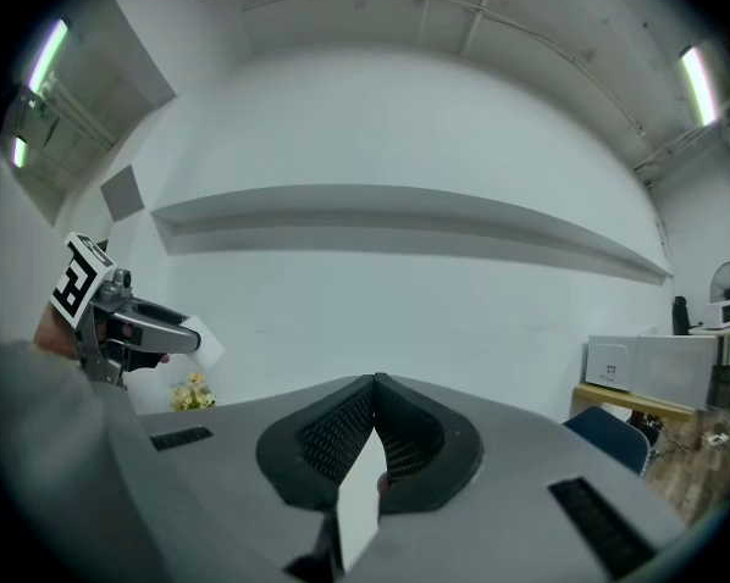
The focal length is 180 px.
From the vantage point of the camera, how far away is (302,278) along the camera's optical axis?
0.60m

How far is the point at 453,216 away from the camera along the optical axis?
23.73 inches

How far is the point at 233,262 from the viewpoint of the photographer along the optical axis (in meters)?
0.60

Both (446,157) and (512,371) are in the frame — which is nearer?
(446,157)

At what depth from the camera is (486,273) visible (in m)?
0.60

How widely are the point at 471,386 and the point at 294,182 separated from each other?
88.0cm

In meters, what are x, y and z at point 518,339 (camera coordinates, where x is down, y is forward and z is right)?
(0.193, 0.576, 0.589)

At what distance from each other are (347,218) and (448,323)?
0.51 metres

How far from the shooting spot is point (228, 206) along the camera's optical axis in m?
0.55

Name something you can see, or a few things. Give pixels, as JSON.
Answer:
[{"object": "yellow flowers", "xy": [192, 394]}]

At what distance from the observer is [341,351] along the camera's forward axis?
57.4 centimetres

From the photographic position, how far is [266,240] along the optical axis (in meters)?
0.61

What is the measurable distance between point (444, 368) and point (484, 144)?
0.85 m

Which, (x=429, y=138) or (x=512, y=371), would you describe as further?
(x=512, y=371)

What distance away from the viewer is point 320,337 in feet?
1.90

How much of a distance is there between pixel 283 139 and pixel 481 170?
69.0cm

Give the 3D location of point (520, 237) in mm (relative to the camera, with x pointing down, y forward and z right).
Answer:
(-230, 625, 666)

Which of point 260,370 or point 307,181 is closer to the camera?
point 307,181
